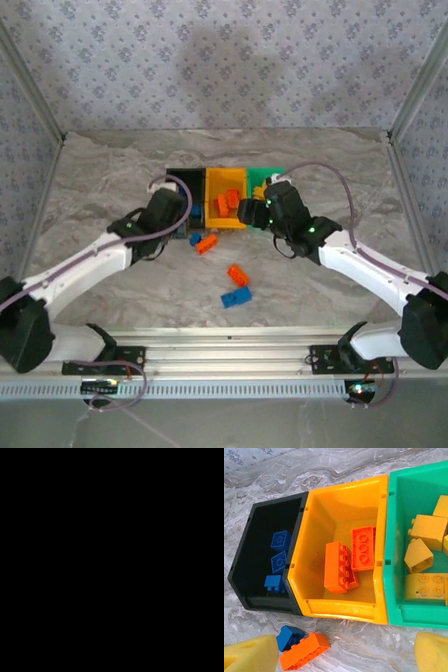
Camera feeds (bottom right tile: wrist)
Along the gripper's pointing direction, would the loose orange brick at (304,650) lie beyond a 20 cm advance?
nope
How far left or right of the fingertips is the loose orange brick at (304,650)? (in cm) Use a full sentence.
The left/right displacement of the loose orange brick at (304,650) relative to the tool tip is 5.2 cm to the left.
